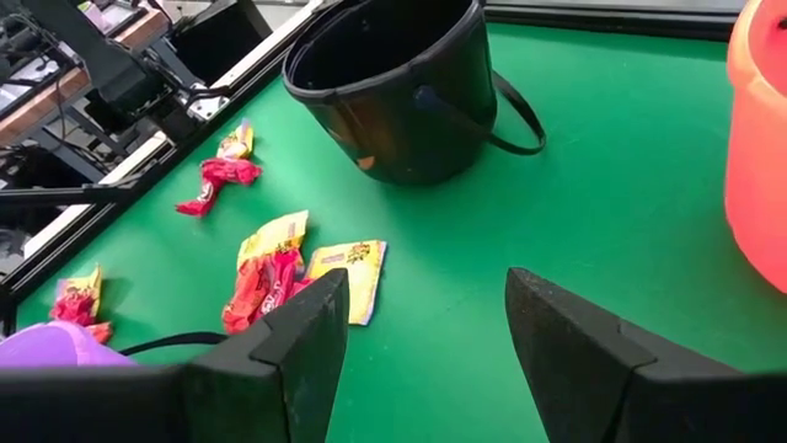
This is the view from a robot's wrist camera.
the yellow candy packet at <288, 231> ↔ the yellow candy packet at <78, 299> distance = 0.285 m.
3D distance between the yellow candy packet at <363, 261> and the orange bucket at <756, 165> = 0.261 m.
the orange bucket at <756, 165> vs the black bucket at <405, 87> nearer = The orange bucket.
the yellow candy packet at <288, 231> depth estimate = 0.401 m.
